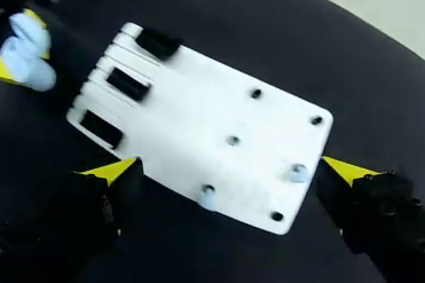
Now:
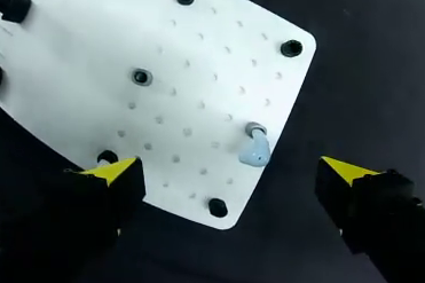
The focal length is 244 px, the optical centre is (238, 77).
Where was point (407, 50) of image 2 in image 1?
[396, 111]
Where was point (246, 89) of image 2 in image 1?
[292, 145]
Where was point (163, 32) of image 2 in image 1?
[244, 114]
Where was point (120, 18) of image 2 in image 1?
[217, 106]
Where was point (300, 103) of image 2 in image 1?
[325, 152]
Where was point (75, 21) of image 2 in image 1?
[185, 105]
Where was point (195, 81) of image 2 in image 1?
[264, 142]
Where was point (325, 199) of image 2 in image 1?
on the gripper
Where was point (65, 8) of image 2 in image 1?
[177, 96]
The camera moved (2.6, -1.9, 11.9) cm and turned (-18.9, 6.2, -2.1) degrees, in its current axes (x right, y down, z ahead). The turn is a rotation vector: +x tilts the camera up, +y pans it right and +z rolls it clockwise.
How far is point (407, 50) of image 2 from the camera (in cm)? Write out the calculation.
Match in image 1: (396, 111)
Lens distortion: too large to triangulate
Depth: about 20.2 cm
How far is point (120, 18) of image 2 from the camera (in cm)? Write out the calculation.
Match in image 1: (217, 106)
Lens distortion: too large to triangulate
Depth: about 14.7 cm
